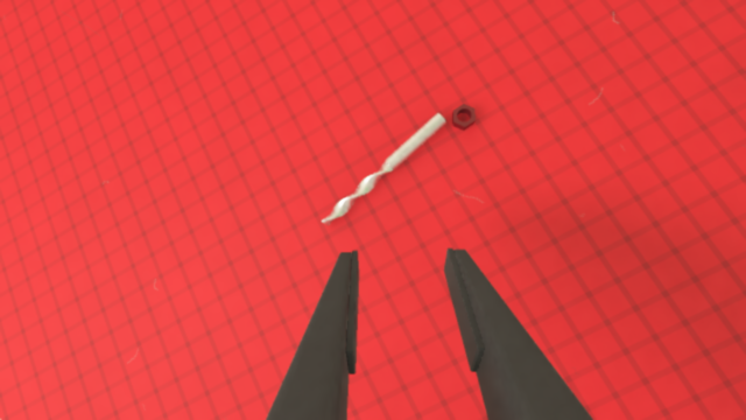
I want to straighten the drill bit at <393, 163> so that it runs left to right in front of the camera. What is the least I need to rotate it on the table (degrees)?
~41°

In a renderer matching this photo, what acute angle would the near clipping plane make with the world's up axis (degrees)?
~79°

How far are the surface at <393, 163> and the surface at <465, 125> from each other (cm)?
~5 centimeters

